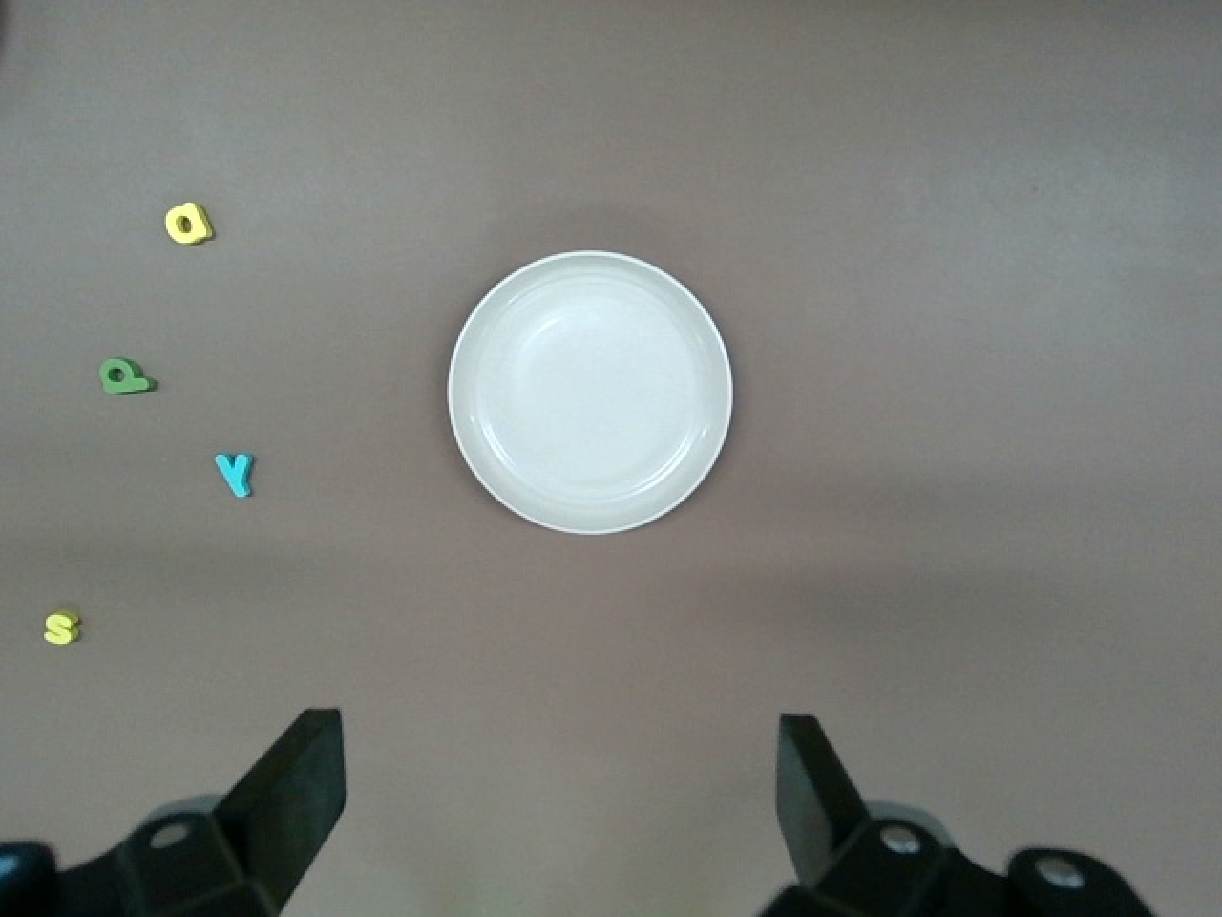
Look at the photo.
[INFO] true width of the beige plate at pixel [590, 394]: 7.9 inches.
